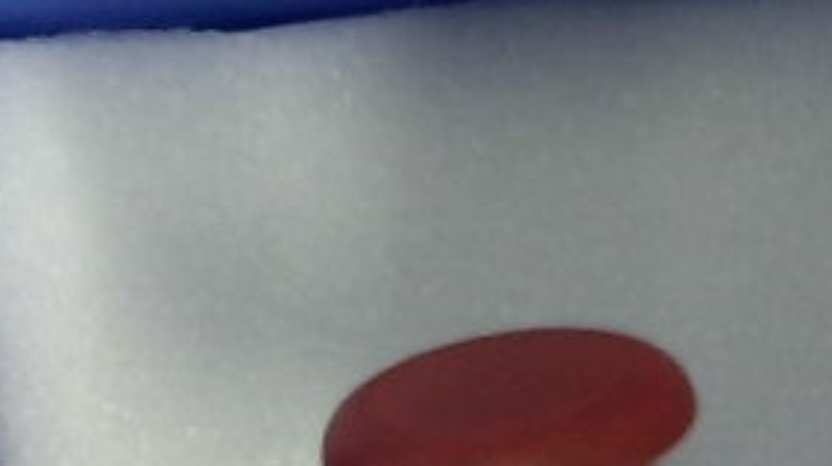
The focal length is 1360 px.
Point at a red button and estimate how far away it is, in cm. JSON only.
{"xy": [502, 438], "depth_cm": 13.5}
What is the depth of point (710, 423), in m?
0.198
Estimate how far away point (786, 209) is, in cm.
19.5
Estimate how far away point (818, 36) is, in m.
0.195
